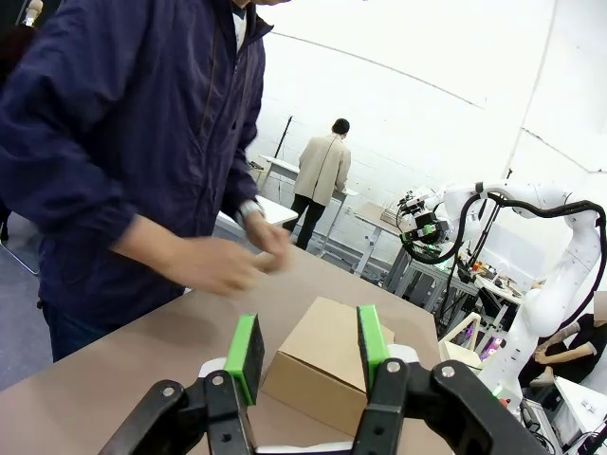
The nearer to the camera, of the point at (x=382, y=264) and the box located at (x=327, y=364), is the box located at (x=327, y=364).
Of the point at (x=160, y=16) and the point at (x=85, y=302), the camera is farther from the point at (x=85, y=302).
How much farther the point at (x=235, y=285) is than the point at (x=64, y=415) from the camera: 21 centimeters.
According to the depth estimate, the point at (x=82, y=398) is 33 centimeters from the camera.
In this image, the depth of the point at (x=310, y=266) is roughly 109 centimeters.
